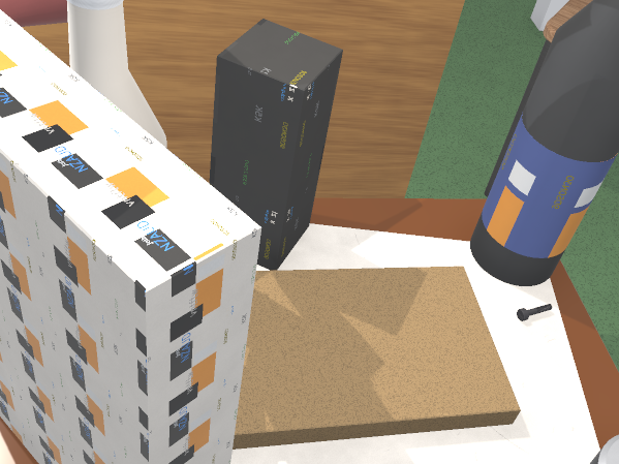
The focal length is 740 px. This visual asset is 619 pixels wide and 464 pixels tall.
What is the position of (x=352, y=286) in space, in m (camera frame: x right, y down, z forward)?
(0.038, 0.047, 0.635)

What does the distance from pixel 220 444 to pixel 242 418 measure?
0.144 meters

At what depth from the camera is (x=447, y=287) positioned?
2.130 feet

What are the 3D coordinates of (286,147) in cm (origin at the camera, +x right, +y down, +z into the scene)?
(-1.7, -6.5, 56.8)

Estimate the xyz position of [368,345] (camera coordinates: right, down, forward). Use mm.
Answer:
(48, 92, 591)

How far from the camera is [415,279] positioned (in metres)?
0.651

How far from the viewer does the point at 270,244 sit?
25.33 inches

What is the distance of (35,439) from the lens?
1.587 feet

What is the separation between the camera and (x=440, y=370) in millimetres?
583

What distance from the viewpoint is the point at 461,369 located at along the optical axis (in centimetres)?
58.6

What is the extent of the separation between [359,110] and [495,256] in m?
0.472

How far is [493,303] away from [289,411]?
23.8 cm

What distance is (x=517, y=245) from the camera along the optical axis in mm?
662

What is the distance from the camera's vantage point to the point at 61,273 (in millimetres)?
308

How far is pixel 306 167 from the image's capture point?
0.618m
